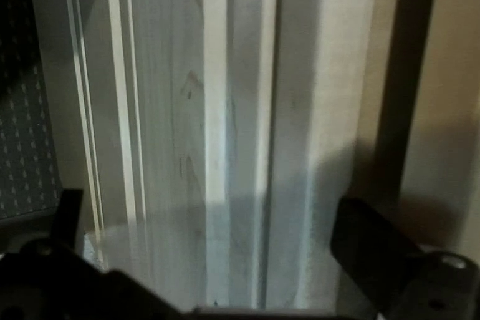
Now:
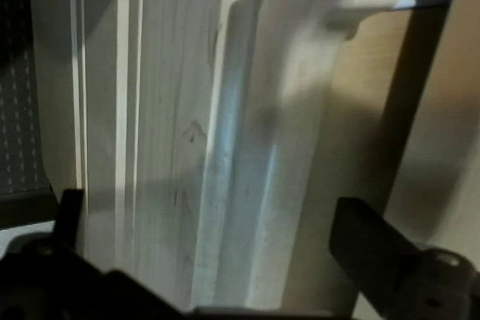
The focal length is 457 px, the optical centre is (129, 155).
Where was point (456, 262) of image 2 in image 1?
on the gripper
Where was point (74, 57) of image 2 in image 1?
[75, 52]
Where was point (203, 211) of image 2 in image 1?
[208, 172]
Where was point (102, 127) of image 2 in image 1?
[106, 117]
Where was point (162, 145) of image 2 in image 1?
[162, 113]
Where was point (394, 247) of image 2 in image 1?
on the gripper
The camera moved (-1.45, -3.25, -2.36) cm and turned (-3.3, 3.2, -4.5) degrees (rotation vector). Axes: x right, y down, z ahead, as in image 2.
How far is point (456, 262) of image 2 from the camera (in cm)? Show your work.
Match in image 1: it moves with the camera, so can't triangulate
Depth by eye ≈ 11.5 cm
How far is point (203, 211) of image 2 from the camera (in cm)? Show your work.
Match in image 1: (208, 172)
Lens distortion: small
Without the rotation = (208, 172) rotated by (3.3, -3.2, 4.5) degrees = (181, 151)
Shift in y = 151 - 211 = -60 px
Pixels from centre = 151 - 155 = -4 px
Depth = (focal length * move down - pixels from centre * move ahead) / shift = (457 * (-3.25) - (-4) * (-2.36)) / (-60) = (-1485.25 - 9.44) / (-60) = -1494.69 / (-60) = 24.9 cm
